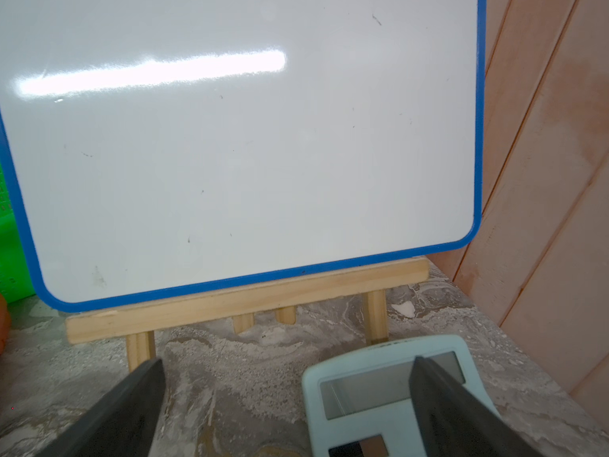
Q1. How far from the camera would you say point <380, 133> is? Answer in a sentence.
A1. It's roughly 180 millimetres from the lens.

Q2. checking depth order, point <170, 165> or point <464, 260> nearer the camera? Tell me briefly.
A2. Point <170, 165>, I think.

Q3. How far is point <524, 34> from where the picture was taken? Answer in a sentence.
A3. I'd say 256 millimetres.

Q4. Has point <23, 25> got more than 80 millimetres of space between it and the camera? Write 1 for yes and 0 for no.
A4. 1

Q5. Which of point <459, 106> and point <125, 94> is at the front, depth-wise? Tell me briefly.
A5. Point <125, 94>, by the look of it.

Q6. If you measured straight from point <464, 260> to point <125, 94> with a ruler, what would you get? Tell me briefly.
A6. roughly 375 millimetres

Q7. What's the as-the-crow-flies distance from point <380, 133> to point <524, 34>? Tell me briefly.
A7. Approximately 202 millimetres.

Q8. distance between point <170, 165> and point <459, 106>? Tell me briefly.
A8. Approximately 194 millimetres.

